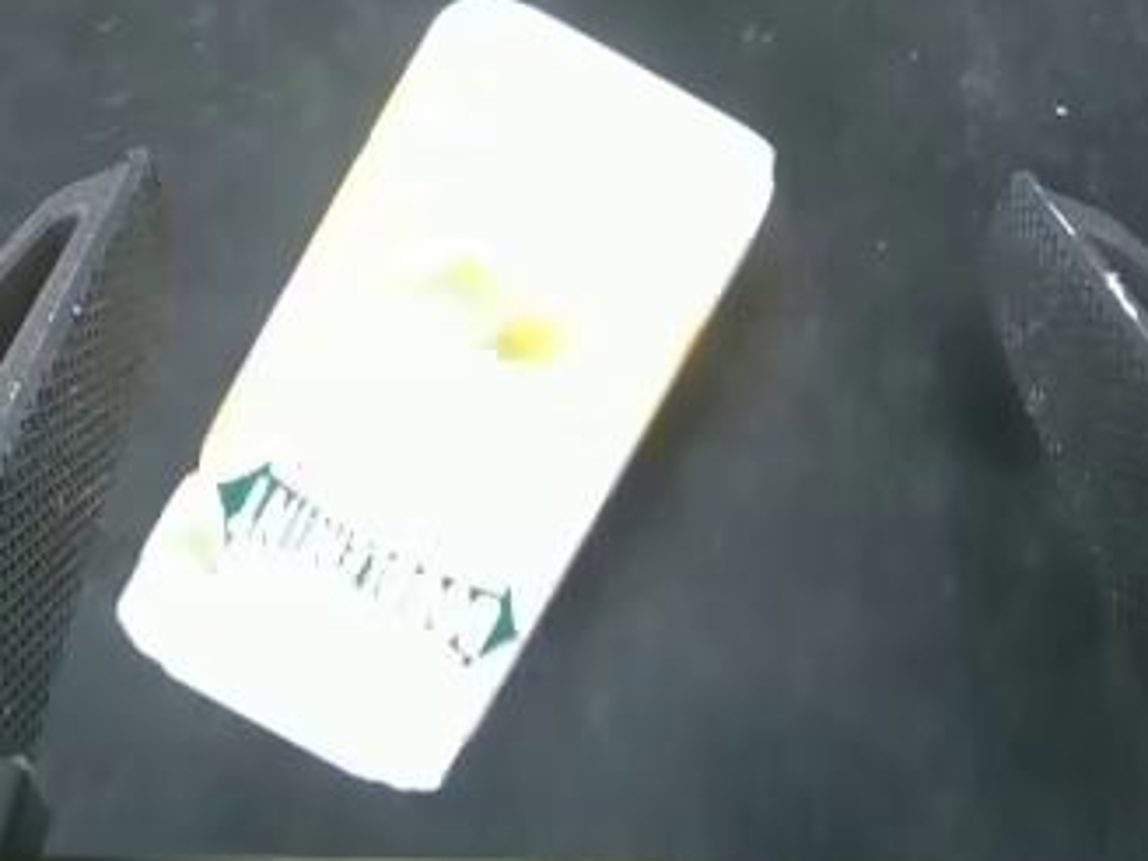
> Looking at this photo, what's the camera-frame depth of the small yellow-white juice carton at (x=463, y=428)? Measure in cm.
12.0 centimetres
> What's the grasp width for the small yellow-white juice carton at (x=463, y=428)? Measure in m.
0.041 metres
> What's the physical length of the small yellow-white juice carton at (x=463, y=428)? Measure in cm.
8.0 centimetres
